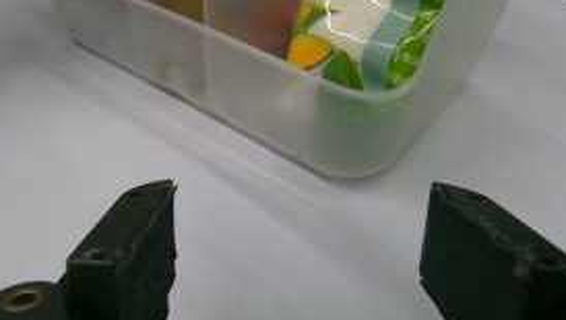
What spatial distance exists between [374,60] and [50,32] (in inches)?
8.84

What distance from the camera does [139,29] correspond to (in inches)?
8.27

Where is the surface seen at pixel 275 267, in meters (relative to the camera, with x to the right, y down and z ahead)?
(-0.003, 0.039, 0.161)

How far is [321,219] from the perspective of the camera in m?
0.178

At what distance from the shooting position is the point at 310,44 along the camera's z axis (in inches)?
6.71

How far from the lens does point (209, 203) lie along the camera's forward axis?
0.597 ft

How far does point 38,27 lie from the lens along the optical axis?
286 mm

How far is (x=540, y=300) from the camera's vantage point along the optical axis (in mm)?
68

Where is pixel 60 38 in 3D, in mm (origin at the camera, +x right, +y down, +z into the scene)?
(-140, -77, 277)

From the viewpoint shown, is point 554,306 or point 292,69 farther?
point 292,69

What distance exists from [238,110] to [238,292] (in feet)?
0.265

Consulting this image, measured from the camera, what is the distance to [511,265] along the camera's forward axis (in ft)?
0.237

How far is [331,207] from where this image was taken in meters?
0.183

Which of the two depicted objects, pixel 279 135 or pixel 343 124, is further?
pixel 279 135

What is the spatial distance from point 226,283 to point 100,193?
70 mm

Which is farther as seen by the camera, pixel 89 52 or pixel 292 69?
pixel 89 52

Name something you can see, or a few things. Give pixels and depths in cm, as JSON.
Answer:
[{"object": "translucent plastic divided bin", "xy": [356, 126], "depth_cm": 16.3}]

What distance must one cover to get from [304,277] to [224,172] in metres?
0.062
